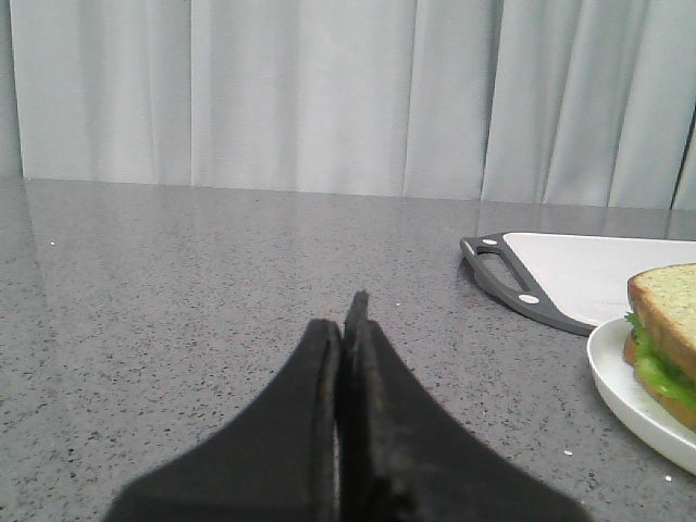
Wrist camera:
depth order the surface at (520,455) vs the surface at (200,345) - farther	the surface at (200,345)
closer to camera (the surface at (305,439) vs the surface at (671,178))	the surface at (305,439)
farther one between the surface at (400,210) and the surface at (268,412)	the surface at (400,210)
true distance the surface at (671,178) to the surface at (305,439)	34.2 inches
